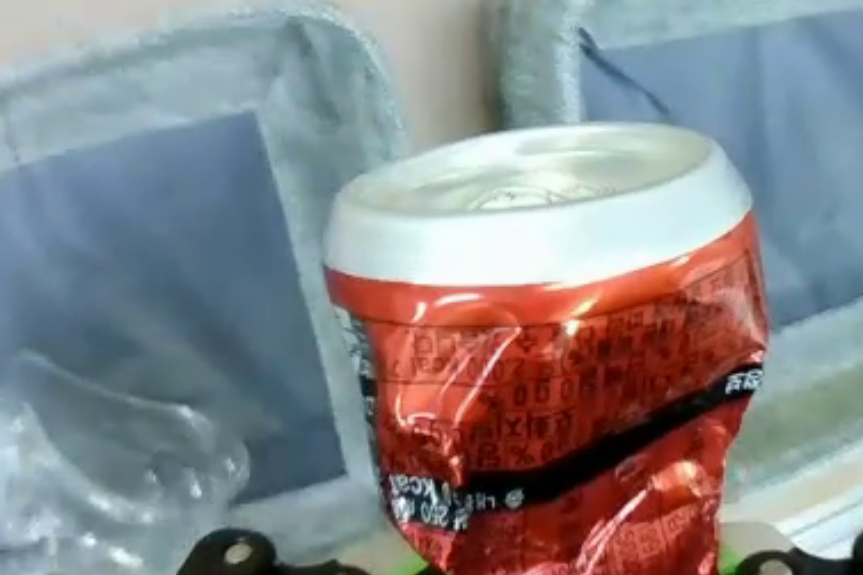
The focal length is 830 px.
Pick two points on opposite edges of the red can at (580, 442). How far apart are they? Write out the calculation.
Actual size ≈ 4.9 cm
Endpoints: (378, 476), (742, 415)
Apparent size = √((742 − 378)² + (476 − 415)²) = 369 px
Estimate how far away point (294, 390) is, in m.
0.334
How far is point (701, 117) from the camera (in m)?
0.372
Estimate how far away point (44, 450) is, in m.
0.262
